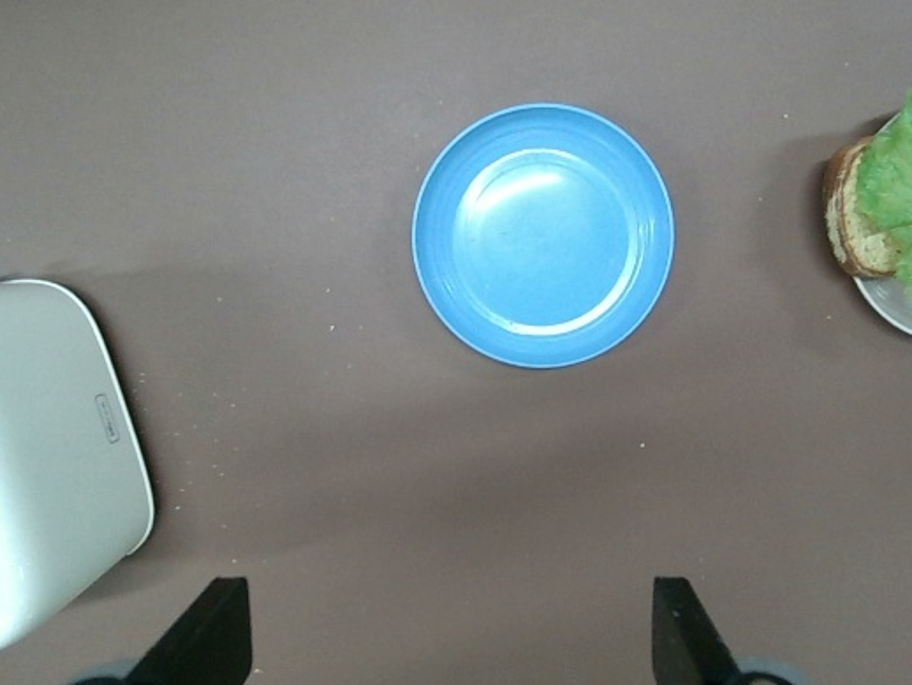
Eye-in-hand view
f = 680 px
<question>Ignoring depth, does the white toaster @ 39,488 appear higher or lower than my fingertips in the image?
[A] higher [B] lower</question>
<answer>A</answer>
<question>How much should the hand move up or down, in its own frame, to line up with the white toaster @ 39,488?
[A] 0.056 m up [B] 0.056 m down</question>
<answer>B</answer>
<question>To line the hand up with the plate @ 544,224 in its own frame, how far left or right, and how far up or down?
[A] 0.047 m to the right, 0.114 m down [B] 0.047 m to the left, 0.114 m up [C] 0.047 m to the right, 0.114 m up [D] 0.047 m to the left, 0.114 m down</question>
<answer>C</answer>
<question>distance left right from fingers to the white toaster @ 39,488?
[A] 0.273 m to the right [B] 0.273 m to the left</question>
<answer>B</answer>
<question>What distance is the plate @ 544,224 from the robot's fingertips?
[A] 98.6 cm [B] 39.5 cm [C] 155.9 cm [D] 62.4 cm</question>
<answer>B</answer>
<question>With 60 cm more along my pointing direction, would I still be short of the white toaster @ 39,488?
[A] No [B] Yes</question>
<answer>A</answer>
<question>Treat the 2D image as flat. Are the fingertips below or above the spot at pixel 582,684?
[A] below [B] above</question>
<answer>B</answer>
